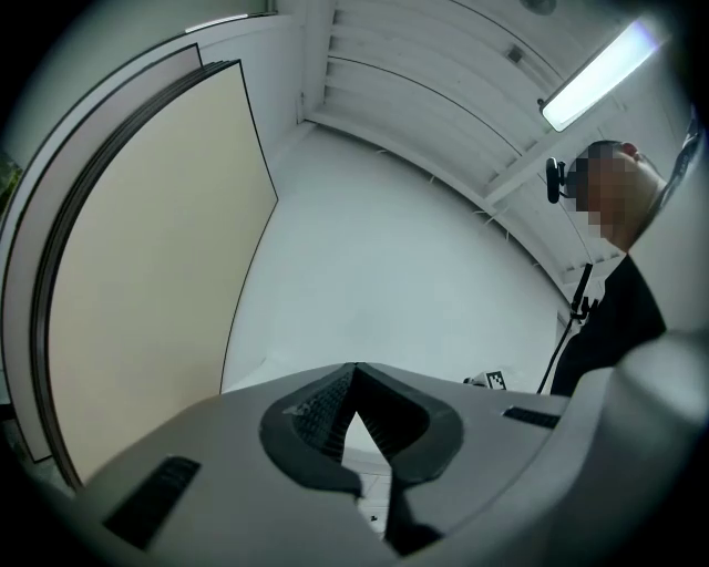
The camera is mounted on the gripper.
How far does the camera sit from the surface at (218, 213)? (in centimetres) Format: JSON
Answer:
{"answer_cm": 56.7}
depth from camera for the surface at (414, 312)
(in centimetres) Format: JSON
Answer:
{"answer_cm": 114.5}
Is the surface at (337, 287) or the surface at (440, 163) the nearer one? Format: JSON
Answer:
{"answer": "surface at (337, 287)"}
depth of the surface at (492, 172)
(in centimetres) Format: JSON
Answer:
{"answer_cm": 117.7}
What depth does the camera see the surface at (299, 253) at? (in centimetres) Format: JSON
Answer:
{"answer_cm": 107.3}
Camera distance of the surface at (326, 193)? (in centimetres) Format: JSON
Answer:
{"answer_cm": 120.8}
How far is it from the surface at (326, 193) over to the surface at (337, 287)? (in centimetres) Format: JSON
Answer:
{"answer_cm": 75.4}
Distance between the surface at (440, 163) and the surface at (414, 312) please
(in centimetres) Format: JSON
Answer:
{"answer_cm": 141.4}
